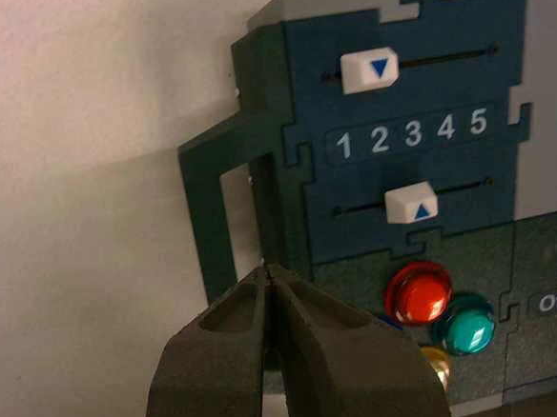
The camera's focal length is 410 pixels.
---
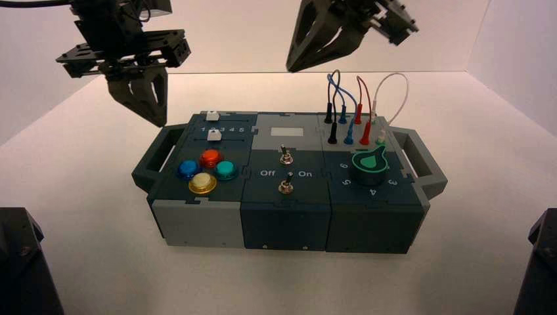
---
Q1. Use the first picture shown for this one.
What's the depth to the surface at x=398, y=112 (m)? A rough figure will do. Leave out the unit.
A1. 0.18

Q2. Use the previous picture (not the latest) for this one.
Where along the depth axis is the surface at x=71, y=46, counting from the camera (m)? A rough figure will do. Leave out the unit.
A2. 0.21

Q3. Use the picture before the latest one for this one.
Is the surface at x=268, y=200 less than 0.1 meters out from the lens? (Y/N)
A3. N

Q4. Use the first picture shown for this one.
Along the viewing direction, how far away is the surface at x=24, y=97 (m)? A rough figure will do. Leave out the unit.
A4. 0.21

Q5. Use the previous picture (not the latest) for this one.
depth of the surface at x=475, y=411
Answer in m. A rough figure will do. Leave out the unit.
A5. 0.24

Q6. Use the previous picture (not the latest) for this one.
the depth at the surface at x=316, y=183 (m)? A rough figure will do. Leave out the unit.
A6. 0.18

